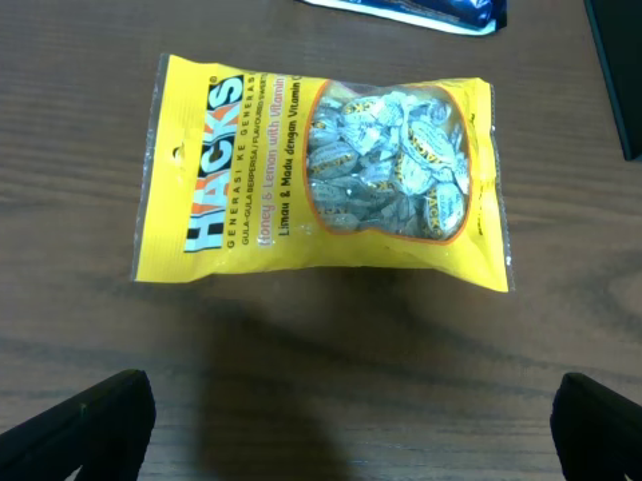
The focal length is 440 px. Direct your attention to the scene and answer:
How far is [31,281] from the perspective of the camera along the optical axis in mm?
203

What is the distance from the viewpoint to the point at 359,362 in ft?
0.63

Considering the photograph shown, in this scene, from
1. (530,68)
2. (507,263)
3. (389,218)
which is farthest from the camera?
(530,68)

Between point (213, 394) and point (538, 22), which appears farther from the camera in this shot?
point (538, 22)

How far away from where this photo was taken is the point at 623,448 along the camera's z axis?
2.70 inches

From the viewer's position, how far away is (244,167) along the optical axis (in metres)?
0.19

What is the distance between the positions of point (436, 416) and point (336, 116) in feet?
0.46

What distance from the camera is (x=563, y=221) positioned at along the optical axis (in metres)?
0.22

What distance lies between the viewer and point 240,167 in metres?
0.19

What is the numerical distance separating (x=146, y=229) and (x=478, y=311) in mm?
157

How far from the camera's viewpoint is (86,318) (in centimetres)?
19.7

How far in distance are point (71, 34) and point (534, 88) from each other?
26.8 cm

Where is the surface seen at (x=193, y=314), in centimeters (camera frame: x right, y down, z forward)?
(-5.7, 3.3, 19.9)

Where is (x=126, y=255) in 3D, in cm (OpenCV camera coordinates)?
(-9.0, 0.7, 20.8)

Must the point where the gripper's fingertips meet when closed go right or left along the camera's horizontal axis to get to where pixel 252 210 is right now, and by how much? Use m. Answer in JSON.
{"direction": "left", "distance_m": 0.034}

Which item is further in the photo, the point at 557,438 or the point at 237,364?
the point at 237,364

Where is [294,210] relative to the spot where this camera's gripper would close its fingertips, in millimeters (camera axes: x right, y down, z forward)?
(-16, -46, 86)

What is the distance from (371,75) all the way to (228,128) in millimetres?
95

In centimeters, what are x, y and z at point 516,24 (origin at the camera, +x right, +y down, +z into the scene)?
(12.5, -13.8, 26.7)

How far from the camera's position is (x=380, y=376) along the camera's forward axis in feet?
0.63

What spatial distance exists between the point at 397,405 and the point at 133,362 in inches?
4.56

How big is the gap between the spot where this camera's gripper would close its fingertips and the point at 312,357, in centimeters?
10.0

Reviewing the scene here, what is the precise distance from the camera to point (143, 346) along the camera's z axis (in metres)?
0.19

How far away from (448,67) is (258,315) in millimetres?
180

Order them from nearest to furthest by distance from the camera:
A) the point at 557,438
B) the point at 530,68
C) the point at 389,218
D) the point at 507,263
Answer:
the point at 557,438
the point at 389,218
the point at 507,263
the point at 530,68

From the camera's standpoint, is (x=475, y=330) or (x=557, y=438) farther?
(x=475, y=330)

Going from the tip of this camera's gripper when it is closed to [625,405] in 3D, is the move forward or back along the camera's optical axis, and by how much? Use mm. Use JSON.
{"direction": "back", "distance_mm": 22}
